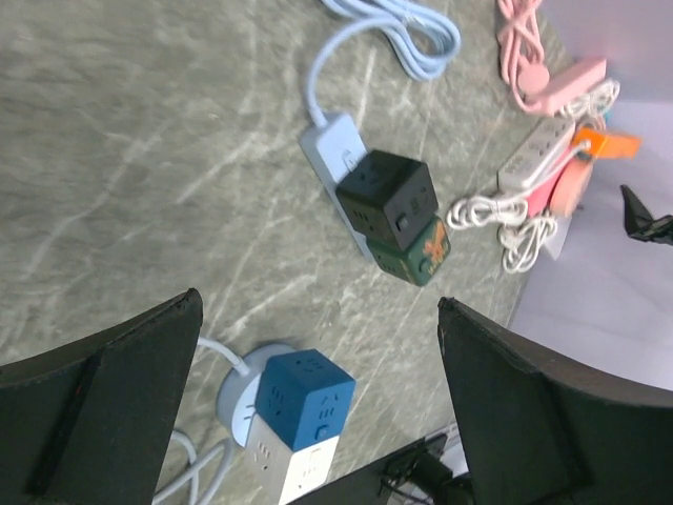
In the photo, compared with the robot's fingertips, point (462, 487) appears lower.
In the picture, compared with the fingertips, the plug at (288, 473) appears lower.
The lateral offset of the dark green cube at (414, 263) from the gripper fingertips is 3.1 in to the right.
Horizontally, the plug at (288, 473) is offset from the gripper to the left.
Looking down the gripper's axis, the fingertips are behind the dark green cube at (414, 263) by 6.2 in.
